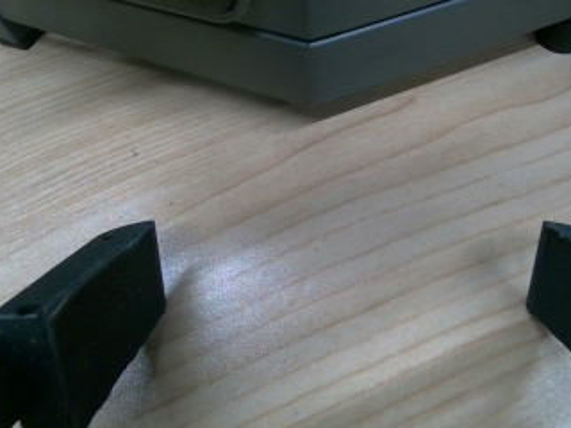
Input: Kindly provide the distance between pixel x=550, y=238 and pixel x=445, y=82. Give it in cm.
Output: approximately 7.6cm
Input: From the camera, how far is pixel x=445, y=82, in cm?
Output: approximately 13.2cm
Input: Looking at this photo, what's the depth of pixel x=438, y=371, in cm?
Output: approximately 9.1cm
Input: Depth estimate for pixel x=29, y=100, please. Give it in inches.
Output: approximately 5.4in
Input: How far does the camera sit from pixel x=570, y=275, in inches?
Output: approximately 2.8in
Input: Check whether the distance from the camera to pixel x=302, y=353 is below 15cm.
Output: yes
